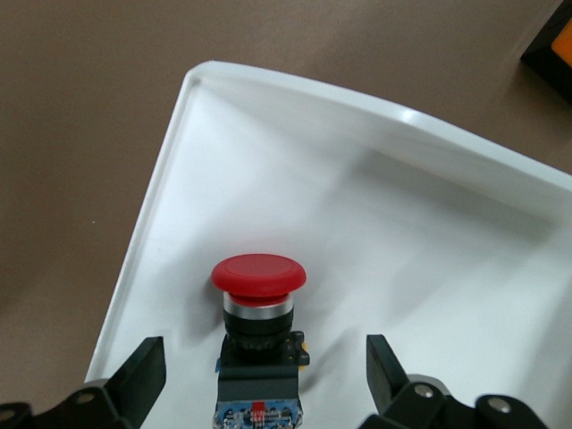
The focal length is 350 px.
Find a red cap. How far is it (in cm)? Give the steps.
Position in the image: (259, 279)
Opposite edges: (212, 280), (305, 280)
Span in pixels = 305 − 212 = 93 px
Physical span ≈ 3.8 cm
Depth = focal length × physical span ÷ span in pixels = 350 × 3.8 ÷ 93 = 14.3 cm
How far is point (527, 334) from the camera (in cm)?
17.8
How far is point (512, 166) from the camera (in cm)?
11.1
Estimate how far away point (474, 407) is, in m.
0.10
